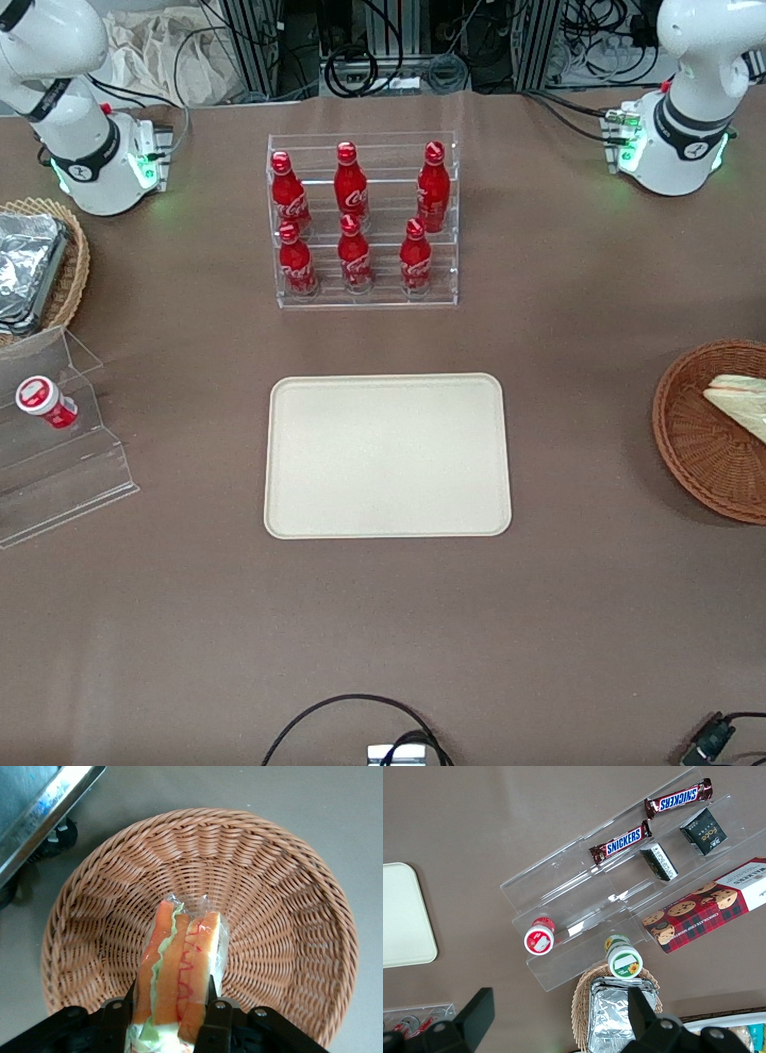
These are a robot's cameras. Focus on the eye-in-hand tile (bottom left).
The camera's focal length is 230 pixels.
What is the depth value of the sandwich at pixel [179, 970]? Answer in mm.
Roughly 138 mm.

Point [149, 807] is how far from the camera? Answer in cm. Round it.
About 24 cm.

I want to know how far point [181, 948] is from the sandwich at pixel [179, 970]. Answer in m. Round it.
My estimate is 0.02 m.

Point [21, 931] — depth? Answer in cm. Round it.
It's 25 cm away.

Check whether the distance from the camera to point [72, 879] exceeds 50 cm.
nope

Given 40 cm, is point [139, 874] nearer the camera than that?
yep

